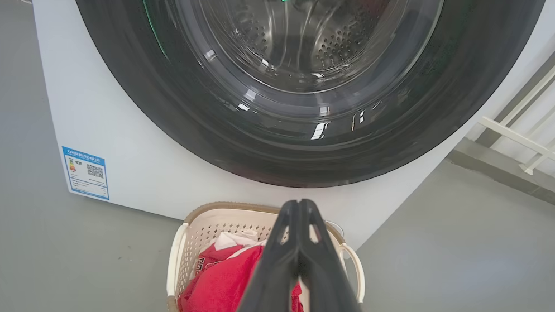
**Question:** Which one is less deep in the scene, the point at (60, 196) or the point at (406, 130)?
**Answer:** The point at (406, 130).

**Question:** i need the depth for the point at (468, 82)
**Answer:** About 30.2 cm.

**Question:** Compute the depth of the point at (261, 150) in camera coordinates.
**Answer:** About 39.5 cm.

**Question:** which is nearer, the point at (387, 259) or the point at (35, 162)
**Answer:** The point at (35, 162).

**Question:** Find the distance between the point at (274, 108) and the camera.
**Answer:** About 39.3 cm.

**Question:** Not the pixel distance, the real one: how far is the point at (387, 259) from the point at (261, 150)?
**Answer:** About 46.1 cm.

